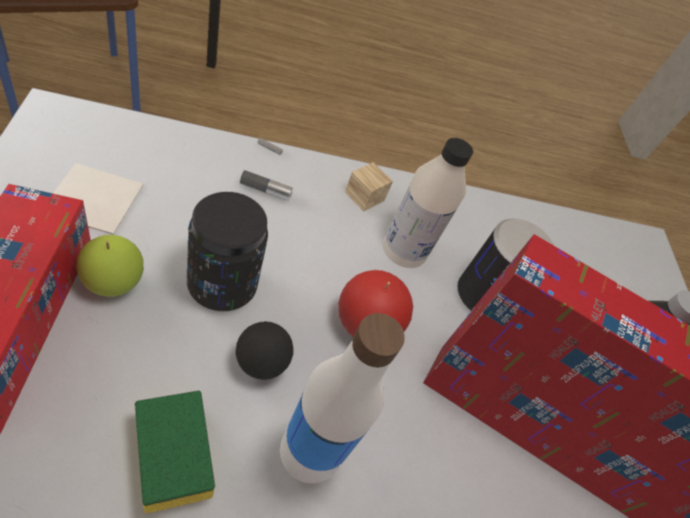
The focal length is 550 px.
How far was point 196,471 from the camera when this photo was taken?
458mm

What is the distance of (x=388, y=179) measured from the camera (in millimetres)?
718

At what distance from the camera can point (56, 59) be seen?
6.926 feet

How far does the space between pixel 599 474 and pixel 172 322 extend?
0.452 m

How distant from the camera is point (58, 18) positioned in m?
2.254

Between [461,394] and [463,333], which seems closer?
[463,333]

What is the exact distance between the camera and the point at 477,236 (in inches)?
29.55

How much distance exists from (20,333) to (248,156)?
36.6 centimetres

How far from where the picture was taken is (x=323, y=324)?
611mm

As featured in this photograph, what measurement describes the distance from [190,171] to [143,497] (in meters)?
0.396

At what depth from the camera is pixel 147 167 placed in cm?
68.2

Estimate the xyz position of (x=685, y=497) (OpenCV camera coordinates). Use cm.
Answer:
(30.8, 21.6, 50.0)

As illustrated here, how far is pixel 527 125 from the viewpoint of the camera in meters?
2.618

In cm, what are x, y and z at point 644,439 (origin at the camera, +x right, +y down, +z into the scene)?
(25.9, 15.6, 47.8)

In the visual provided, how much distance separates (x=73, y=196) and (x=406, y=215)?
0.379 metres

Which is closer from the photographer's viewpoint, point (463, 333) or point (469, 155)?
point (463, 333)
